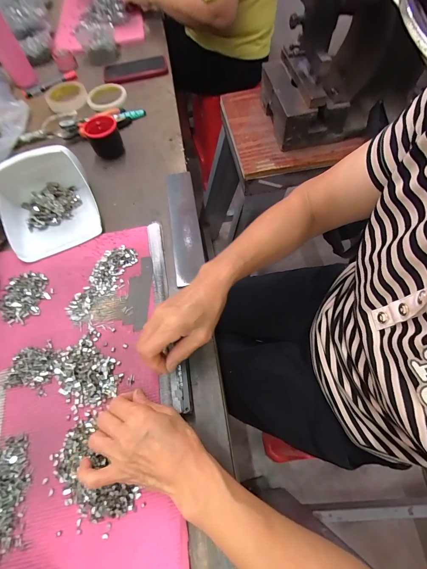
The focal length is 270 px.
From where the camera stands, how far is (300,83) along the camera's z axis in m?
0.56

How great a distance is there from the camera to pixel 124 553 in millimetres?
286

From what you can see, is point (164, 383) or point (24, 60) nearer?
point (164, 383)

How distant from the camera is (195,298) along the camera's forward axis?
312mm

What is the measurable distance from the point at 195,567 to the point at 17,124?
2.764ft

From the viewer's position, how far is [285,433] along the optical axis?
1.601 ft

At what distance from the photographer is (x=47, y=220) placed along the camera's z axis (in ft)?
1.62

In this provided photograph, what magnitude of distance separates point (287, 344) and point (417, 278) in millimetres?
319

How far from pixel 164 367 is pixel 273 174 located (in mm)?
474

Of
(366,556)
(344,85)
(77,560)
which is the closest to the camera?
(77,560)

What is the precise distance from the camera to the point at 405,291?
260 mm

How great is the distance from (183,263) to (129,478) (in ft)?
0.94

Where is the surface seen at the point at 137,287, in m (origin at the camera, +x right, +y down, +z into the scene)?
(-0.118, 0.005, 0.424)

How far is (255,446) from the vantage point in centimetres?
92.3

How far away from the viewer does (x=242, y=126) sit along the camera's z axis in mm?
653

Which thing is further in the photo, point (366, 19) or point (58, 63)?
point (58, 63)

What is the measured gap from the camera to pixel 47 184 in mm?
519

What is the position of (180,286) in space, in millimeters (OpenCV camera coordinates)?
(-53, 4, 431)

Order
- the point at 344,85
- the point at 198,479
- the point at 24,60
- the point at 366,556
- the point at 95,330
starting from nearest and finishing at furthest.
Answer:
the point at 198,479 < the point at 95,330 < the point at 344,85 < the point at 24,60 < the point at 366,556

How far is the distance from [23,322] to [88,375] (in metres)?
0.14

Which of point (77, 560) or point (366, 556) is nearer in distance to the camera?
point (77, 560)

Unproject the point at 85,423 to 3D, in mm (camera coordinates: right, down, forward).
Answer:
(-158, 172, 338)

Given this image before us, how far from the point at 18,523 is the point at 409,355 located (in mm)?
444
